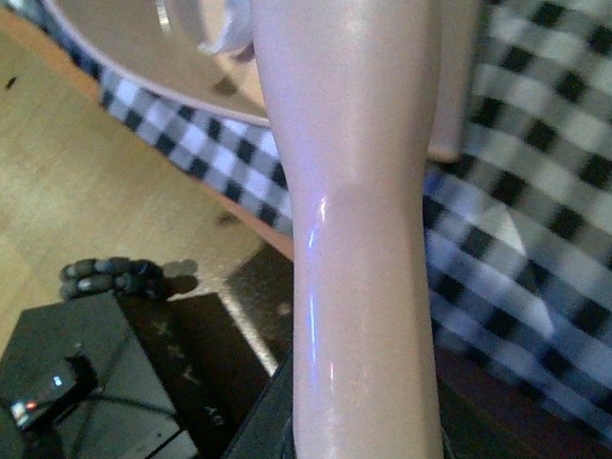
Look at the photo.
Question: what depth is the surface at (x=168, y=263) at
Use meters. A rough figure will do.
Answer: 0.91 m.

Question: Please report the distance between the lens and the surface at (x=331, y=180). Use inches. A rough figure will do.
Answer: 3 in.

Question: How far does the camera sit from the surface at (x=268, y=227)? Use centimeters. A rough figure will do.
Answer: 21 cm.

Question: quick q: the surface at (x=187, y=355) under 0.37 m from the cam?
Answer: Nope.

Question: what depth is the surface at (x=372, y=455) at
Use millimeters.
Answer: 65 mm.

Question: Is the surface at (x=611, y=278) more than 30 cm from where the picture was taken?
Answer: Nope.

